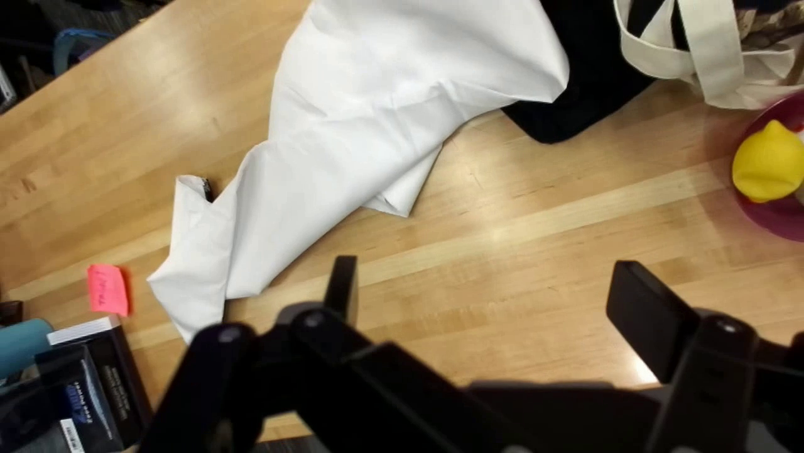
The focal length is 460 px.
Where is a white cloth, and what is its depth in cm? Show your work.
Position in the image: (352, 138)
Edges: (278, 66), (397, 215)
Apparent span = sqrt((397 - 278)**2 + (215 - 66)**2) = 191 px
True span ~ 22.6 cm
Depth = focal length * true span / apparent span = 460 * 22.6 / 191 = 54.4 cm
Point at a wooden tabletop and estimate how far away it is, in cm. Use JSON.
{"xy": [503, 284], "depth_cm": 50.5}
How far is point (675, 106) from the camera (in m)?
0.423
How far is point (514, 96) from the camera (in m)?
0.391
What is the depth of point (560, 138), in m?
0.446
